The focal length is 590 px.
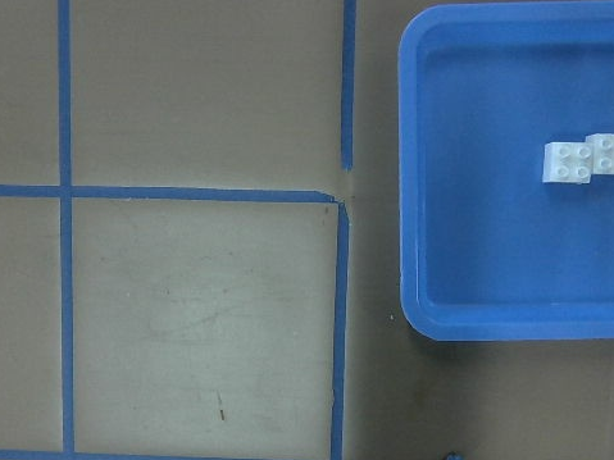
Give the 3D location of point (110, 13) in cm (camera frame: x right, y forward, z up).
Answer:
(-16.4, 50.7, 18.1)

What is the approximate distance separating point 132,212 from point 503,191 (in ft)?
1.037

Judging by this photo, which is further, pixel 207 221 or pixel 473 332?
pixel 207 221

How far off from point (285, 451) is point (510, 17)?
406 millimetres

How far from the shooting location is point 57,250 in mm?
520

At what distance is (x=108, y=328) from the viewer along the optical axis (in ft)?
1.713

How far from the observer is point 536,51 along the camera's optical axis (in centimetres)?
49.0

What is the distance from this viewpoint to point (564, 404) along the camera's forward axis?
505 millimetres

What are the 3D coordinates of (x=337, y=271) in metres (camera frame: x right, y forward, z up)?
(0.027, 0.509, -0.035)

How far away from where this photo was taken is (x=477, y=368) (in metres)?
0.507

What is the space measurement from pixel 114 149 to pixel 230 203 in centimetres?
10.8

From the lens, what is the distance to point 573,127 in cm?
49.3

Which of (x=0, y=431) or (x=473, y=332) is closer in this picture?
(x=473, y=332)

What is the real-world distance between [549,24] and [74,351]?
48.1 centimetres

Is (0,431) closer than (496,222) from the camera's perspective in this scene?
No

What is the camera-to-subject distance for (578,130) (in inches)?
19.39

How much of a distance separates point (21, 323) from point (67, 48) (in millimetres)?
242

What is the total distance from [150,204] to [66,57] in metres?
0.142

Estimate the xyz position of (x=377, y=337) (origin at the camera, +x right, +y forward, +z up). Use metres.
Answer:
(0.061, 0.510, -0.094)

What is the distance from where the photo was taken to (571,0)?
48.7cm

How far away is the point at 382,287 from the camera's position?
19.99 inches
